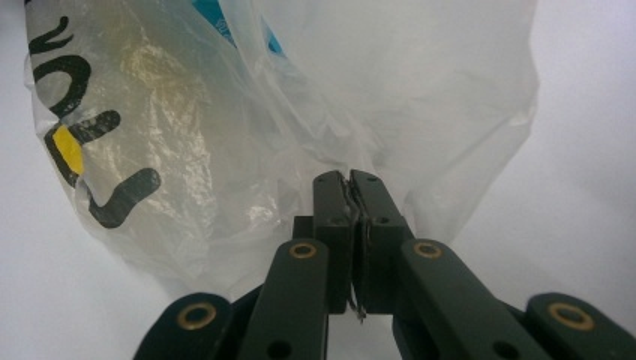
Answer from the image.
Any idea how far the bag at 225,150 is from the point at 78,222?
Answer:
6.7 centimetres
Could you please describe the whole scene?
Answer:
A black two-fingered gripper reaches in from the bottom of the view with its jaws close together. In front of it, a translucent plastic bag with dark lettering and a yellow mark lies on a plain, pale surface. Something yellowish and a bit of blue can be seen towards the top left of the bag.
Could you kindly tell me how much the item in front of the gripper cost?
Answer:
I'm sorry, but I can't tell its price from the photo.
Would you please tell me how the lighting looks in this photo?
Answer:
Rather dim and greyish.
